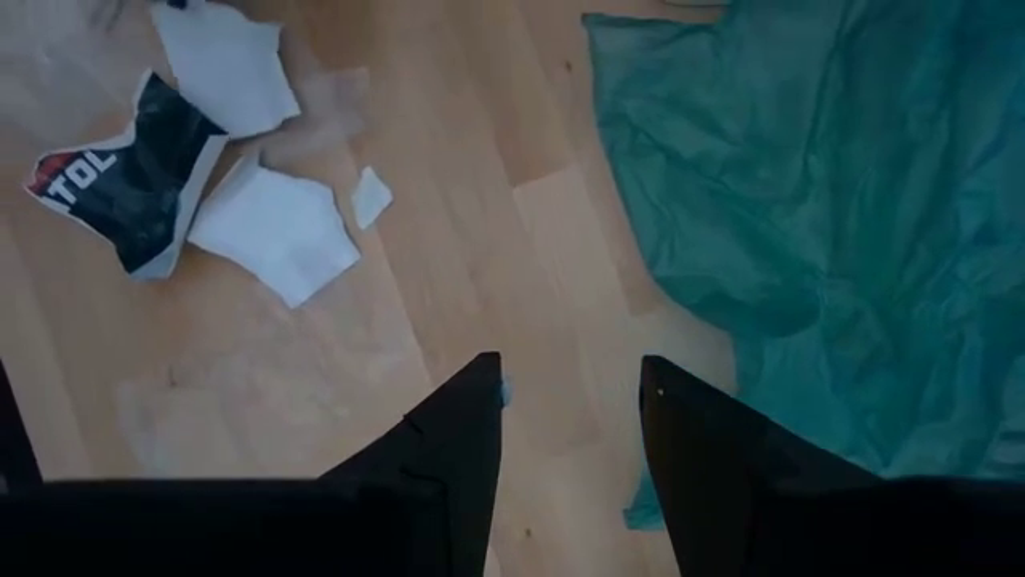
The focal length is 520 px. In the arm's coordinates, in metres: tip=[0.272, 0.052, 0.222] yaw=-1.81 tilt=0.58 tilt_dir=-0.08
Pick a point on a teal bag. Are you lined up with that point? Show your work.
Teal bag: at (801, 209)
Where the gripper would land: (576, 395)
Error right in the image ~ 0.130 m
Error up in the image ~ 0.105 m
Image right, in the arm's axes = (cos(yaw), sin(yaw)) = (cos(-1.81), sin(-1.81)) = (-0.237, -0.972)
Image up, in the arm's axes = (-sin(yaw), cos(yaw)) = (0.972, -0.237)
Move = error right * image right + error up * image up = 0.130 * (-0.237, -0.972) + 0.105 * (0.972, -0.237) = (0.071, -0.151) m
Goal = tip + move = (0.272, 0.052) + (0.071, -0.151) = (0.343, -0.099) m
Length of the move = sqrt(0.071**2 + (-0.151)**2) = 0.167 m
Lined up (within 0.02 m)? 0.167 >= 0.02, so no
